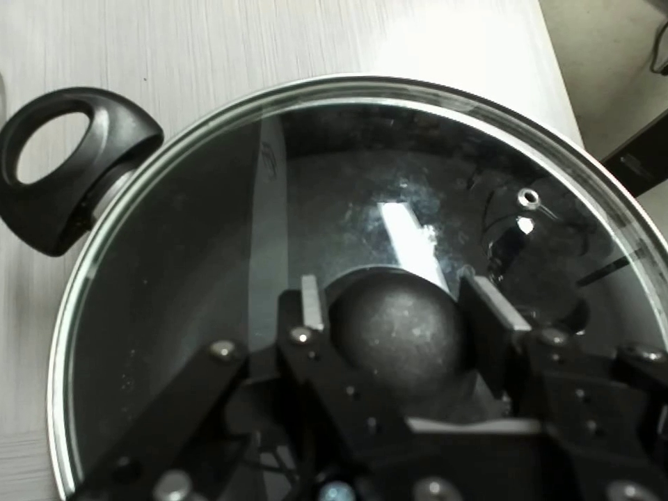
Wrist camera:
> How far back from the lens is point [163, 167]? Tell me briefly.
Roughly 22.2 cm.
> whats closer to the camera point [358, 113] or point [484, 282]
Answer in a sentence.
Point [484, 282] is nearer the lens.
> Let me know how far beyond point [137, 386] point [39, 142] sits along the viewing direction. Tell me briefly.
About 14.7 cm further away.
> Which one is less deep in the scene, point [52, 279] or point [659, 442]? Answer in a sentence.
Point [659, 442] is closer to the camera.
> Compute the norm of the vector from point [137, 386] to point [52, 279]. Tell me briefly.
roughly 16.5 cm
